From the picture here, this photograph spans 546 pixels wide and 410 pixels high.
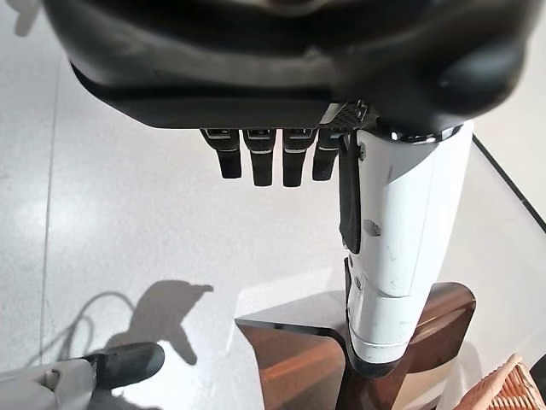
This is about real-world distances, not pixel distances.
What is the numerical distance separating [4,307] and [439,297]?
71.8 centimetres

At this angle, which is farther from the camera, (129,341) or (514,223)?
(514,223)

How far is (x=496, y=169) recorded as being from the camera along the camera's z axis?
5.191 ft

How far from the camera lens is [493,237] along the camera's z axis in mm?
1248

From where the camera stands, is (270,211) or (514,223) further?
(514,223)

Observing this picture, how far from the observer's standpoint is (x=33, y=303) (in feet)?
1.627

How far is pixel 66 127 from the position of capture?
689 mm

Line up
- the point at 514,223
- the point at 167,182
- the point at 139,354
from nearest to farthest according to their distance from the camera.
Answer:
1. the point at 139,354
2. the point at 167,182
3. the point at 514,223

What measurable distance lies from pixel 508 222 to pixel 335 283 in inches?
45.02

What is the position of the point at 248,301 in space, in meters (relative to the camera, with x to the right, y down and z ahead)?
(-0.077, 0.236, 0.650)

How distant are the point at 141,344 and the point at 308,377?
0.348 meters

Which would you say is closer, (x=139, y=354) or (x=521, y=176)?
(x=139, y=354)

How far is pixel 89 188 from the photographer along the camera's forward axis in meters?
0.637

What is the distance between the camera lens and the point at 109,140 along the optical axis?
717 millimetres

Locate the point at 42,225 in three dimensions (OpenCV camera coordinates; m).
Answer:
(-0.489, 0.050, 0.563)

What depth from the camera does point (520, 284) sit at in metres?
1.151

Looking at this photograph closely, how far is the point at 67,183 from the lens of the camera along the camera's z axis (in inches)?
24.57

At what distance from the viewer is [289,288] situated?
0.710 metres

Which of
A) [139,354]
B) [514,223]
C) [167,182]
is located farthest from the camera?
[514,223]

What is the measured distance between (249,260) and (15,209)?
0.500 meters

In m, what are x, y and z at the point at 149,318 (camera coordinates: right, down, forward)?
(-0.264, 0.235, 0.554)

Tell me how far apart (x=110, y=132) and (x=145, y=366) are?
0.570 meters

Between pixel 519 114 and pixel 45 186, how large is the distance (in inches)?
77.90
